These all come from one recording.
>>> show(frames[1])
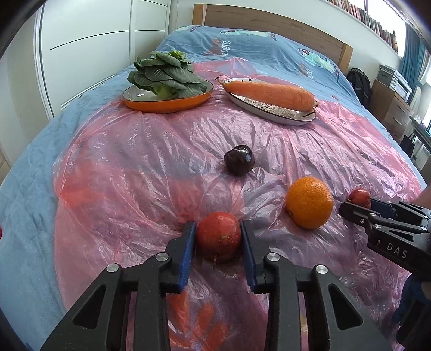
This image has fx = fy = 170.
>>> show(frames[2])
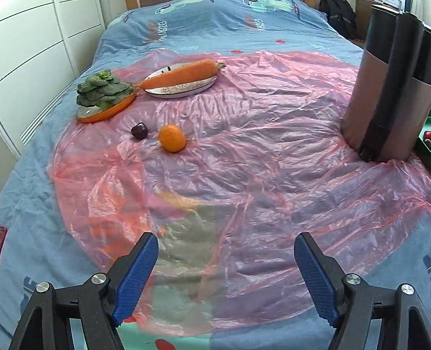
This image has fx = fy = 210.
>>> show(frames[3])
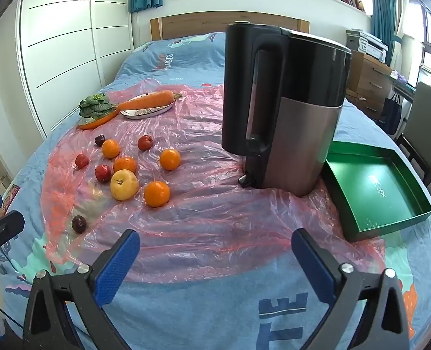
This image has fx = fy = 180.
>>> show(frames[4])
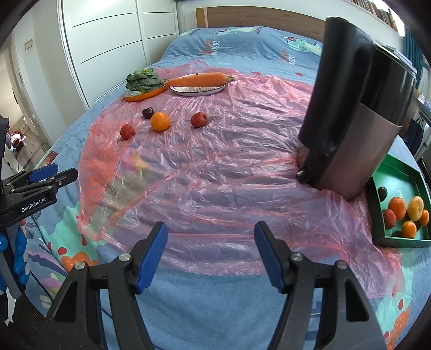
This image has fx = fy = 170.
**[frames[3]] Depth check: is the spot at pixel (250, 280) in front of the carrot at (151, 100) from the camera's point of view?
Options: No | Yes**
Yes

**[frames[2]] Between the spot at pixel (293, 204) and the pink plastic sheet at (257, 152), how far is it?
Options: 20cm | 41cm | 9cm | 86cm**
9cm

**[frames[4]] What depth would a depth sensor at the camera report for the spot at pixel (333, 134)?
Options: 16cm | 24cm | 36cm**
16cm

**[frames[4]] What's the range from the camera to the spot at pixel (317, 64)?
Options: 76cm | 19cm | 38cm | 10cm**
76cm

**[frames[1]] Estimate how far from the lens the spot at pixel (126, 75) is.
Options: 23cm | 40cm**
40cm

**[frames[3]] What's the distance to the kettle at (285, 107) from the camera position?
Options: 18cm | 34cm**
18cm

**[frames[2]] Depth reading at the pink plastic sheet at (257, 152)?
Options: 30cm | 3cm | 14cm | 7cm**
30cm

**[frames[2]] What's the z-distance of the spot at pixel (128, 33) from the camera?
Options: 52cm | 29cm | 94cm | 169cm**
94cm

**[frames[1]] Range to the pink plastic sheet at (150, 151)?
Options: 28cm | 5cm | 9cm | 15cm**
15cm

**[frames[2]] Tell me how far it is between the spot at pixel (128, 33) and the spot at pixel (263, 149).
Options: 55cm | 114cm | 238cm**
114cm

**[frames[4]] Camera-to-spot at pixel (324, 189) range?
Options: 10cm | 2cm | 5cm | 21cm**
21cm

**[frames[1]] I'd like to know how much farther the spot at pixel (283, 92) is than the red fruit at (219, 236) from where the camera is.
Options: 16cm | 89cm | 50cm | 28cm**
16cm

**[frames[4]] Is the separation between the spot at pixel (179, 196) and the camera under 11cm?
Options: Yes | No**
No

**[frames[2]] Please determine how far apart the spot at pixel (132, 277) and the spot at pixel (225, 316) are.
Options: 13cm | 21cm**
13cm

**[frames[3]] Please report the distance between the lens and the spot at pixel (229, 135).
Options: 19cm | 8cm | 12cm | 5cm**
19cm

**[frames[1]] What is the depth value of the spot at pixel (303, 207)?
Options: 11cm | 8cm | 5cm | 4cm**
11cm

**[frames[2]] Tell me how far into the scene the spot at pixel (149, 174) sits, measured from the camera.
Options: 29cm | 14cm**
29cm

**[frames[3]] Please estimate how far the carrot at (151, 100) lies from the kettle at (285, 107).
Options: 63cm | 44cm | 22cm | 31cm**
44cm

